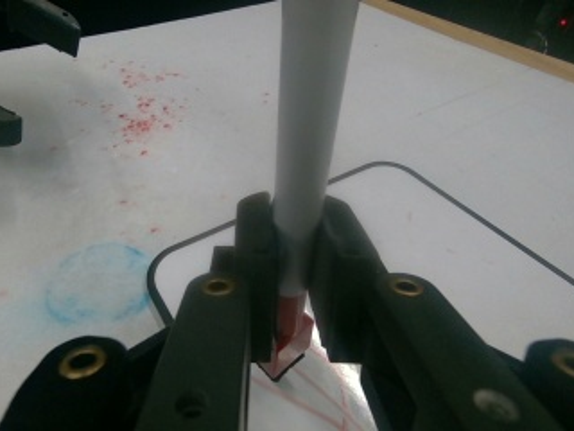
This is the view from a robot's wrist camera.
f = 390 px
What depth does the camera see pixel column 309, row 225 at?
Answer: About 3.5 inches.
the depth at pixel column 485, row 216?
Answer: About 8.4 inches.
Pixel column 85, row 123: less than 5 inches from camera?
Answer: No.
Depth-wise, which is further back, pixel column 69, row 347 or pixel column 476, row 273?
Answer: Pixel column 476, row 273.
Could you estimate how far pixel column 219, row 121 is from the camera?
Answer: About 10.5 inches.
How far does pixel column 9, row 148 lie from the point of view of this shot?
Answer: About 9.1 inches.
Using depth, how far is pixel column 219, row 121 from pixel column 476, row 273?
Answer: About 7.1 inches.
